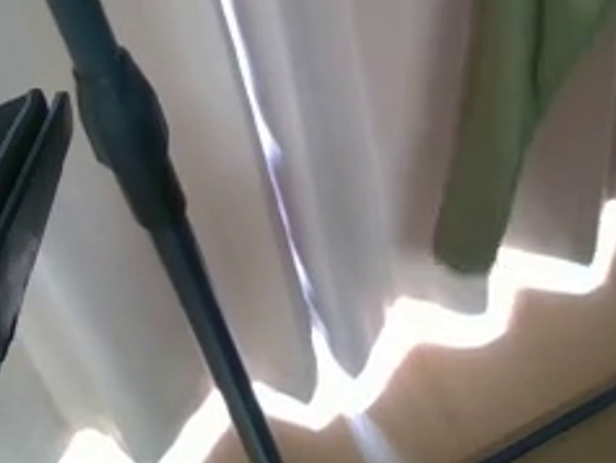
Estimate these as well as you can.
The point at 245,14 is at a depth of 0.587 meters.
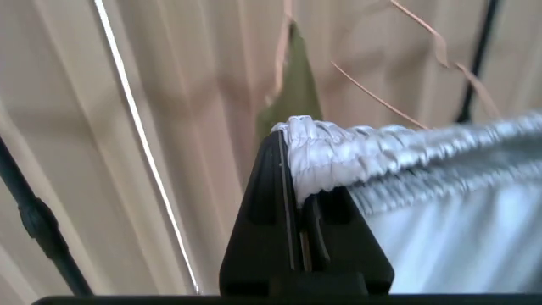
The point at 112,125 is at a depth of 0.533 meters.
